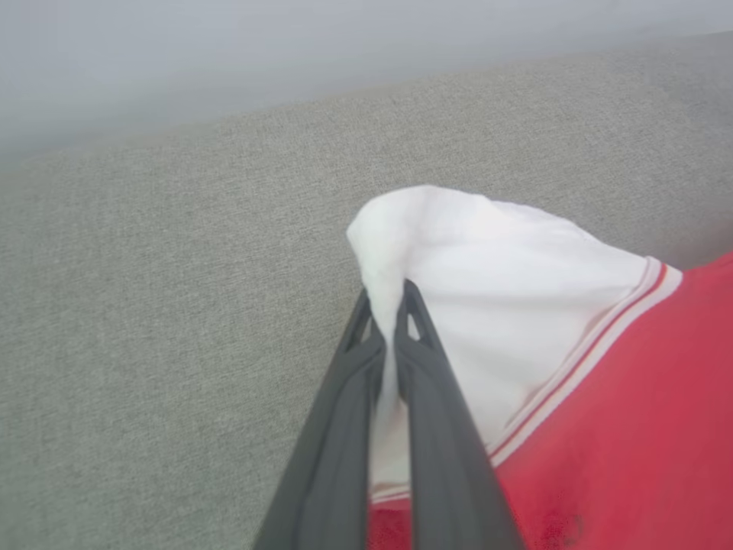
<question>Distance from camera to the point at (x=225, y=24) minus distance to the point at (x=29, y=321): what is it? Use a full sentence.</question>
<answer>The range offset of the point at (x=225, y=24) beyond the point at (x=29, y=321) is 6.2 in.</answer>
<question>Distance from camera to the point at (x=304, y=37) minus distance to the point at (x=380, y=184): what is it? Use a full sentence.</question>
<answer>The range offset of the point at (x=304, y=37) beyond the point at (x=380, y=184) is 6.2 in.</answer>
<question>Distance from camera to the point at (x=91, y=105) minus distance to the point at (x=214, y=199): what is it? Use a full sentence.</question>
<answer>The range offset of the point at (x=91, y=105) beyond the point at (x=214, y=199) is 6.9 in.</answer>
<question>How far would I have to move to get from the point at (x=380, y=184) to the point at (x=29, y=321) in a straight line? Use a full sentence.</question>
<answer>The Euclidean distance from the point at (x=380, y=184) to the point at (x=29, y=321) measures 9.0 in.</answer>
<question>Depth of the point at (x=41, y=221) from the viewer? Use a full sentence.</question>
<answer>Looking through the camera, the point at (x=41, y=221) is about 10.6 in away.</answer>
